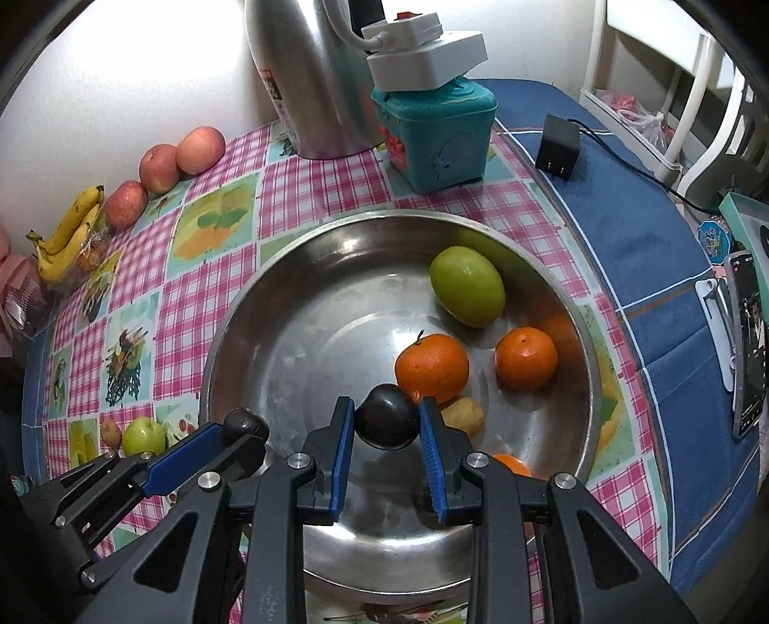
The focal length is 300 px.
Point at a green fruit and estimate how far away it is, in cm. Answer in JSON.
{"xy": [468, 287], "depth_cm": 15.3}
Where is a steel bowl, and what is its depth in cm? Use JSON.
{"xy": [318, 328], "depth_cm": 19.5}
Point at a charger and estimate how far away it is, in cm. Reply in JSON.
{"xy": [559, 150], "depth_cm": 18.9}
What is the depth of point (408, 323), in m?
0.19
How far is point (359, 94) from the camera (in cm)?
20.5
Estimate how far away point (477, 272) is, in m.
0.15
